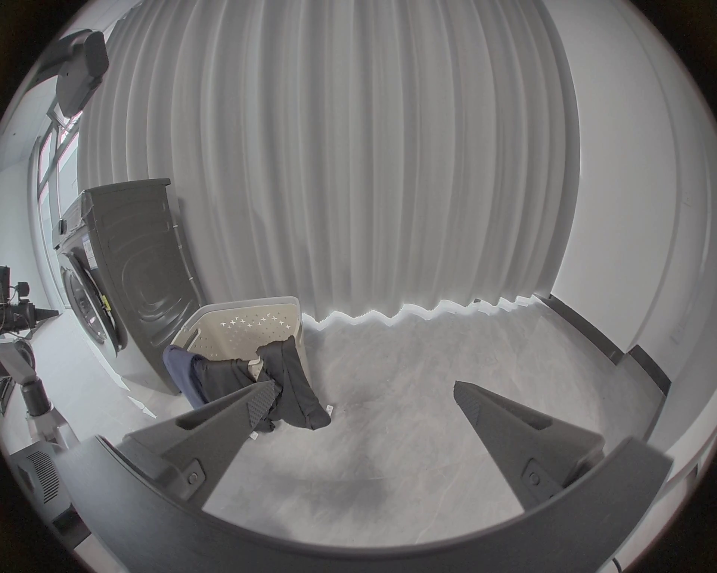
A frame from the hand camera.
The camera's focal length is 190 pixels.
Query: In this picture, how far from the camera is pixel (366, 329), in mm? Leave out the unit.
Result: 1011
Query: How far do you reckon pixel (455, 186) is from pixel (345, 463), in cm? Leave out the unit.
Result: 113
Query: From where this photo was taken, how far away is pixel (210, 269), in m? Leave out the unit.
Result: 0.90
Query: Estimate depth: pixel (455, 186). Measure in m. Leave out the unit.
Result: 0.77
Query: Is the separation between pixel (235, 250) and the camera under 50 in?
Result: yes
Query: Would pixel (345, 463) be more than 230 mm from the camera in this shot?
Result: yes
